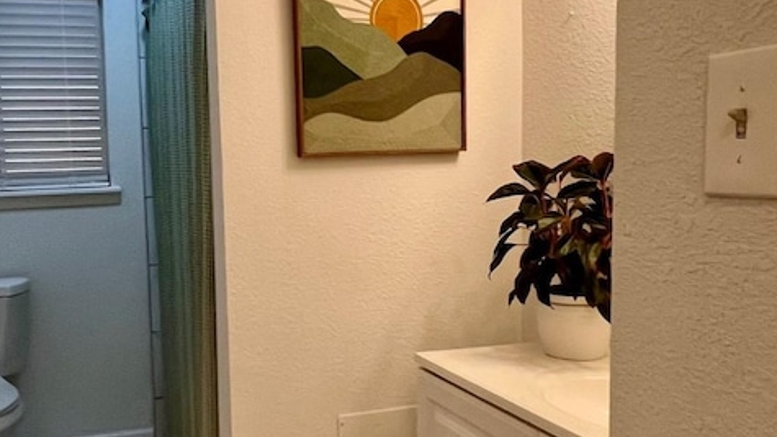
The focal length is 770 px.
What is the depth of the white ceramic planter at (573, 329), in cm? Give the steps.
Edge pixels: (536, 329), (610, 329)
Real size ≈ 16.0 cm
Apparent size = 610 - 536 = 74 px
Distance from the camera = focal length * real size / apparent size = 770 * 16.0 / 74 = 166.5 cm
